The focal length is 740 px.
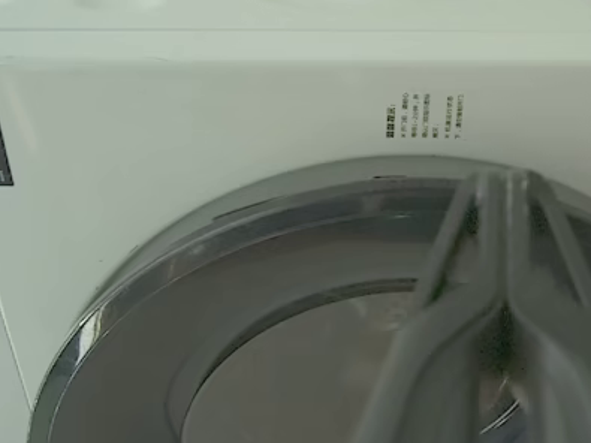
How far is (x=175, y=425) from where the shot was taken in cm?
50.8

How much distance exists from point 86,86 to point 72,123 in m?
0.023

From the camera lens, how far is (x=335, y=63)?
406 mm

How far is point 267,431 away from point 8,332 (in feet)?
0.568

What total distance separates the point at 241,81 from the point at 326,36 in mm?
59

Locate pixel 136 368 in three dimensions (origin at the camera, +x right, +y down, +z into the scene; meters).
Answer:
(-0.089, 0.085, 0.468)

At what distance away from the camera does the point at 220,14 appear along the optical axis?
471mm

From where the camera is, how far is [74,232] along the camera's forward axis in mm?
465

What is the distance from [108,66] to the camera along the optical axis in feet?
1.367

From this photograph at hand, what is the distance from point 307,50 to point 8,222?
0.196 m

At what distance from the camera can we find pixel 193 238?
422mm

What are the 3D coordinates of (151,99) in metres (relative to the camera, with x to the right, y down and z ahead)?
(-0.075, -0.067, 0.423)

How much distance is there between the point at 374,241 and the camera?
1.354 feet

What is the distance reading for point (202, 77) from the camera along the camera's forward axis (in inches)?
16.36

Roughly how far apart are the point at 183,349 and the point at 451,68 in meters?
0.229

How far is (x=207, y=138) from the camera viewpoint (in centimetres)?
43.4

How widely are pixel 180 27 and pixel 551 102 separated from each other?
0.219m

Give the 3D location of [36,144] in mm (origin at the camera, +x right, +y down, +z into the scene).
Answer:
(-136, -43, 439)
